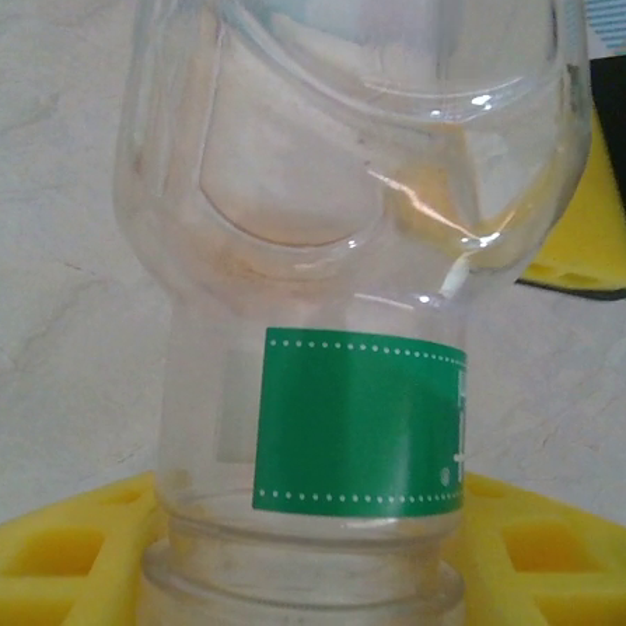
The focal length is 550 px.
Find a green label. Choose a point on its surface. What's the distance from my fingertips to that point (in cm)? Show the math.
Where the fingertips would meet: at (297, 499), depth ~ 9.3 cm
Green label: at (362, 409), depth ~ 5.8 cm
Ahead = object depth - fingertip depth = 5.8 - 9.3 = -3.5 cm
Right of the fingertips ~ 0.6 cm
Down from the fingertips ~ -2.3 cm
Straight-line distance = sqrt(ahead**2 + right**2 + down**2) = sqrt((-3.5)**2 + 0.6**2 + (-2.3)**2) = 4.2 cm
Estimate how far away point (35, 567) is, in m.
0.06
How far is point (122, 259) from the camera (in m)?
0.33
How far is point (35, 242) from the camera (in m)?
0.32
